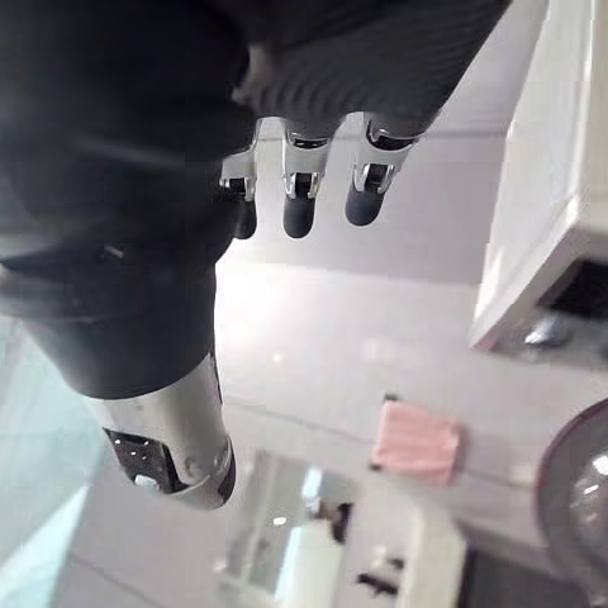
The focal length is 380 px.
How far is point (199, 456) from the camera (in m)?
0.115
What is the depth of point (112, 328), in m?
0.071
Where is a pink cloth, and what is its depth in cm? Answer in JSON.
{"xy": [416, 442], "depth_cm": 139.5}
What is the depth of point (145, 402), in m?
0.093
